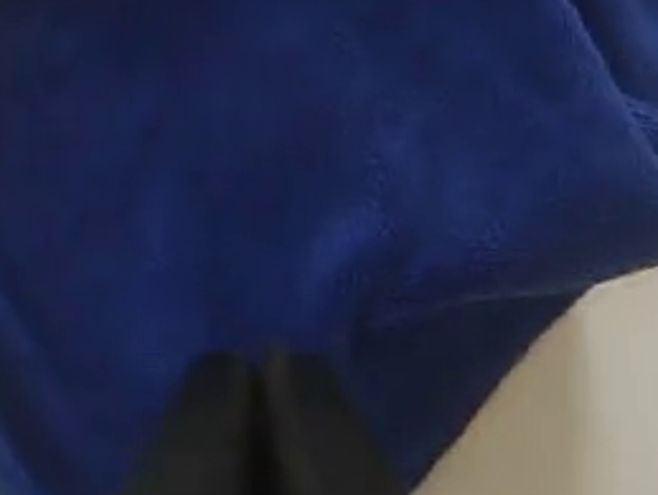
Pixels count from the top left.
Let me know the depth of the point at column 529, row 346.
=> Estimated at 0.306 m.
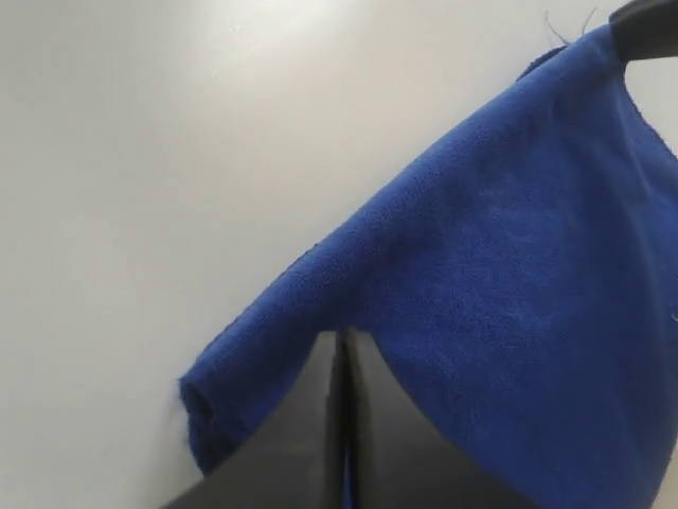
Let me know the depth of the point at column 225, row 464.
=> Estimated at 0.069 m.
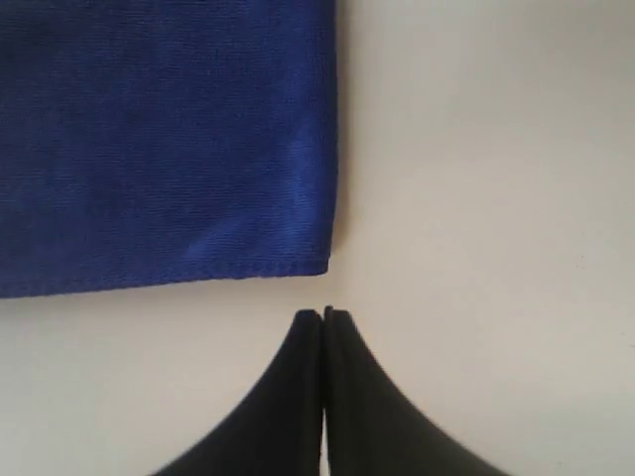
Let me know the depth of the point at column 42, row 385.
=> Estimated at 0.196 m.
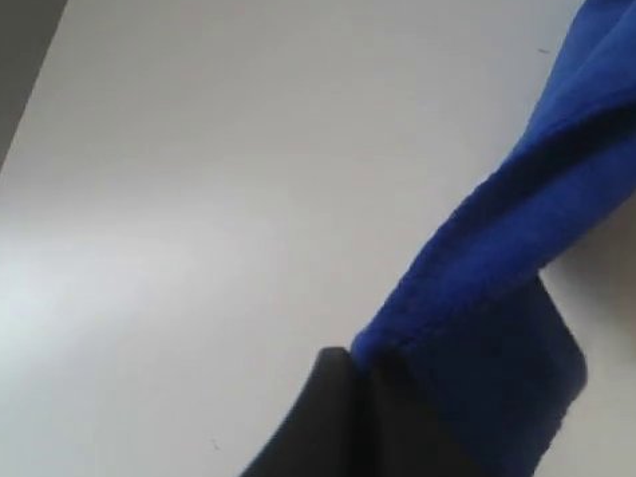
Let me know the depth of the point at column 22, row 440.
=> Estimated at 0.617 m.
